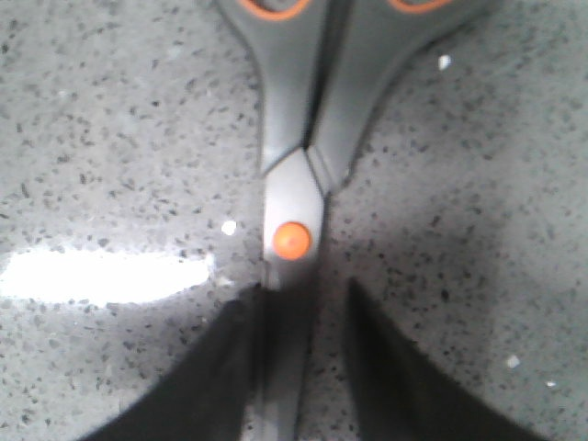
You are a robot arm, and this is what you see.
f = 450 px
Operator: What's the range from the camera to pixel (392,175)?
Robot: 4.7 inches
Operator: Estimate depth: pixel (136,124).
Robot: 4.7 inches
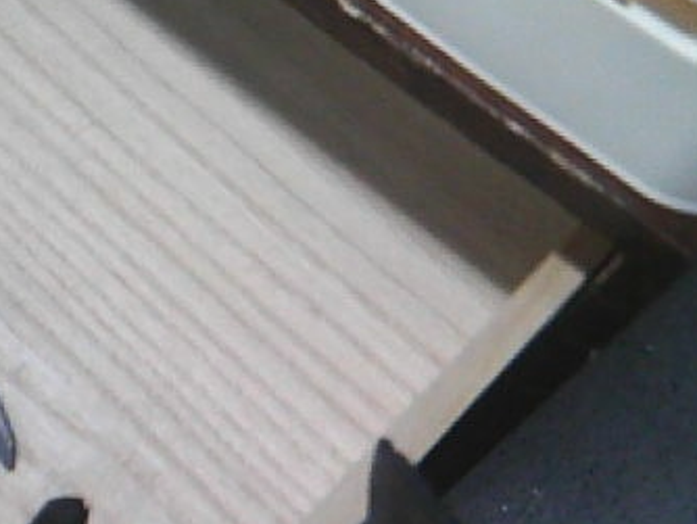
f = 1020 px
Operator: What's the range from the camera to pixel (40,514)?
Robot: 4.0 inches
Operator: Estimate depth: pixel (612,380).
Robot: 17.1 inches
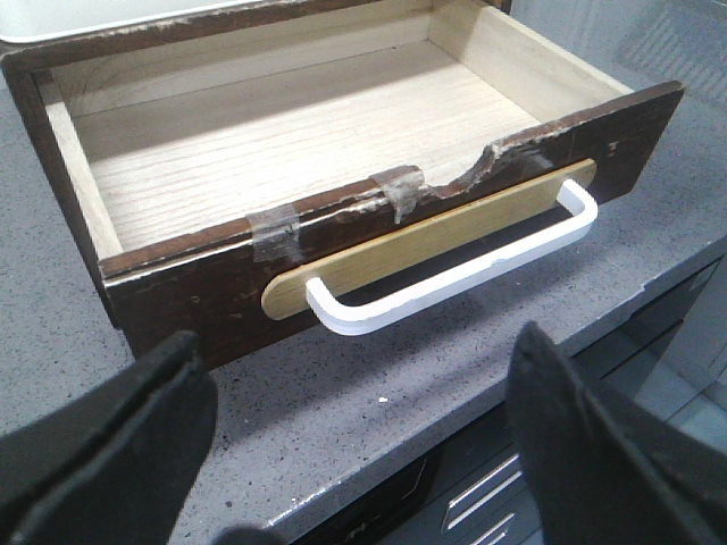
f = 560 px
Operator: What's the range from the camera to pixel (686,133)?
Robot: 23.8 inches
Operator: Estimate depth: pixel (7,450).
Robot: 2.7 inches
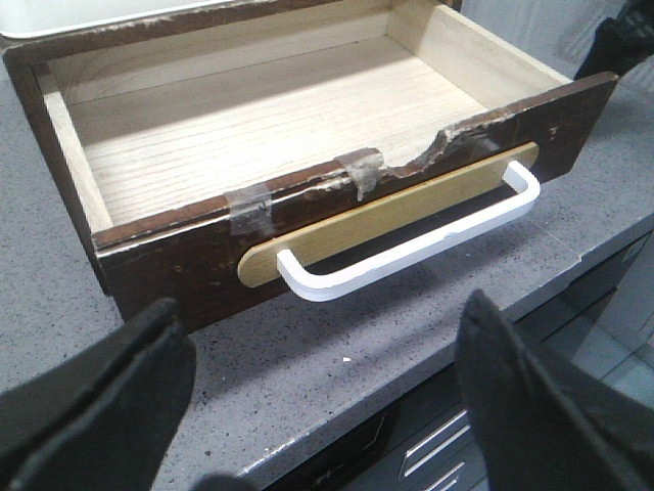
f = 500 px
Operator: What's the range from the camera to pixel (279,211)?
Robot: 9.0 inches
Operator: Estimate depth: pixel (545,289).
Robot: 17.2 inches
